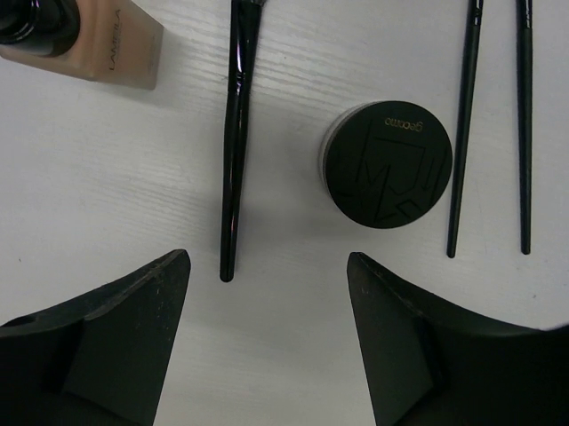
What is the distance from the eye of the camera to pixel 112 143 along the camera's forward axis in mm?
179

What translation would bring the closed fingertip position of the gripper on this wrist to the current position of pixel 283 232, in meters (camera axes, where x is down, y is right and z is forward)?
(-0.009, 0.007, 0.049)

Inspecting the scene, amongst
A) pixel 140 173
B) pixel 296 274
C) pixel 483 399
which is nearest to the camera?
pixel 483 399

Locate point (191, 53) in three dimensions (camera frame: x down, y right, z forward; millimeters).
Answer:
(-81, -44, 169)

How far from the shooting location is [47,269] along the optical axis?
0.648 ft

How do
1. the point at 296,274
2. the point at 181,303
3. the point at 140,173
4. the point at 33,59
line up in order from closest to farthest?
the point at 33,59 < the point at 181,303 < the point at 140,173 < the point at 296,274

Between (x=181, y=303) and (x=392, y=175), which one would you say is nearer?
(x=181, y=303)

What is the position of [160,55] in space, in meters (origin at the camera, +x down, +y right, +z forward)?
(-0.080, -0.059, 0.168)

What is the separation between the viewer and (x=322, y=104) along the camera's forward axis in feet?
0.587

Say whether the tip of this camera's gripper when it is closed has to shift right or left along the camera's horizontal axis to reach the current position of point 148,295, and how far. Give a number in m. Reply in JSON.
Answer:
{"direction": "left", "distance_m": 0.035}

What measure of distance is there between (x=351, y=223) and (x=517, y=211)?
0.099m

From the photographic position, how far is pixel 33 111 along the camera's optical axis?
0.566 feet

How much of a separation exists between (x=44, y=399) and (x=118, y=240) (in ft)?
0.464

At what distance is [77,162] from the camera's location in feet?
0.594

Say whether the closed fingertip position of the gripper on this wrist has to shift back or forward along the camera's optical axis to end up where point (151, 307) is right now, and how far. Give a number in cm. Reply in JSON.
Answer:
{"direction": "back", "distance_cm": 4.0}

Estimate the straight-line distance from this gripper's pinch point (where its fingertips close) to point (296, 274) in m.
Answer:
0.061

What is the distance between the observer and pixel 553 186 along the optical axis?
198mm

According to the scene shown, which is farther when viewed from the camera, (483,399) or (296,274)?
(296,274)

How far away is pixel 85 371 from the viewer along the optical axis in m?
0.073

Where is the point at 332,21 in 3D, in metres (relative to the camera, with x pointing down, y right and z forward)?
(-0.096, 0.025, 0.168)

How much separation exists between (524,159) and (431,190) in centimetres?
6.9

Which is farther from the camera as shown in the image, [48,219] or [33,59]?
[48,219]

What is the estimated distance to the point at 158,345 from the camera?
0.115 meters

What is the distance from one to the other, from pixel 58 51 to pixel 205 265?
128 millimetres

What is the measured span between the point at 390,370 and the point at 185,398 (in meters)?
0.182

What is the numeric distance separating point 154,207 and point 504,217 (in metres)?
0.202

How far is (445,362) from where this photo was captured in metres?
0.064
